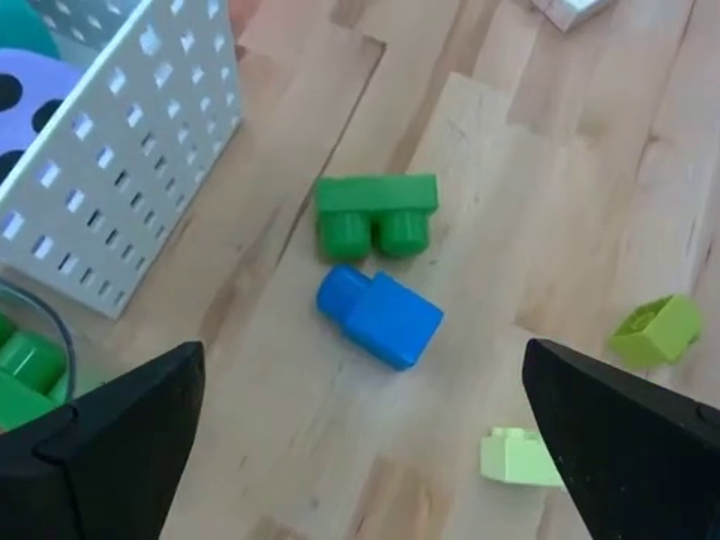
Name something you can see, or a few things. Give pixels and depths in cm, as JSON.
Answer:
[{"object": "blue brick", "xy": [380, 317], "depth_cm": 23.3}]

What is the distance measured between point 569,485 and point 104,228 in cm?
18.5

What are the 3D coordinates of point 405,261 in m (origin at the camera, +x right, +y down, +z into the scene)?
(0.025, -0.005, 0.276)

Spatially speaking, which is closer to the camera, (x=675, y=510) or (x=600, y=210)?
(x=675, y=510)

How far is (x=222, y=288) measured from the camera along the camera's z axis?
0.846 ft

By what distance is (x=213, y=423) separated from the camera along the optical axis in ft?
0.779

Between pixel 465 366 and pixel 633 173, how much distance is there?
167 millimetres

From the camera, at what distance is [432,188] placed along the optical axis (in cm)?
25.6

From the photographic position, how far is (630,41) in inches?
13.60

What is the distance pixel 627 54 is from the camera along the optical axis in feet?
1.121

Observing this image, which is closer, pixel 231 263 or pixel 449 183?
pixel 231 263

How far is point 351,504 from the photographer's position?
0.235 meters

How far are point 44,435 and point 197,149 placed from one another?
20.7 cm

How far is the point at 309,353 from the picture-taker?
254 mm

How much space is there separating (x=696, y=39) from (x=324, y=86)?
0.865 ft

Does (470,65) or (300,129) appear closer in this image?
(300,129)

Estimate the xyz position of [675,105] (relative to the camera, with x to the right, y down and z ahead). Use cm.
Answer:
(20.7, -10.8, 33.3)

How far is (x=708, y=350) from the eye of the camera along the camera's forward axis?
0.933 feet
